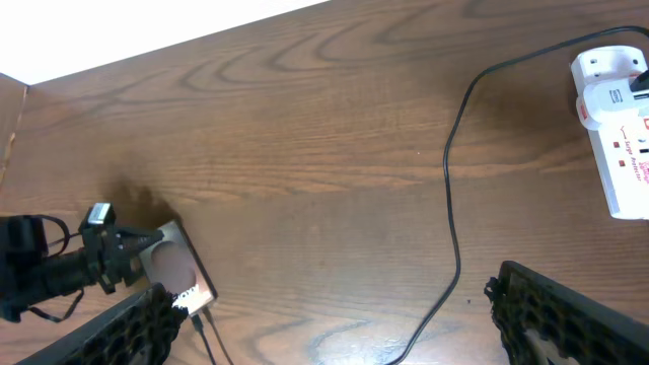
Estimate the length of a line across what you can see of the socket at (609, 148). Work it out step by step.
Real size ≈ 20.0 cm
Endpoints: (609, 46), (609, 213)
Size in pixels = 213 − 46 = 167 px
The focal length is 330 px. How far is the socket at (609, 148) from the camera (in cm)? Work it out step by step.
Distance = focal length × real size ÷ size in pixels = 330 × 20.0 ÷ 167 = 39.5 cm
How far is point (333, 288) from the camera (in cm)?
45.9
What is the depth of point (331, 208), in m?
0.488
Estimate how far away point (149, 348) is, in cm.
8.3
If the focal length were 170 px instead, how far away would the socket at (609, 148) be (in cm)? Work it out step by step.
Distance = focal length × real size ÷ size in pixels = 170 × 20.0 ÷ 167 = 20.4 cm
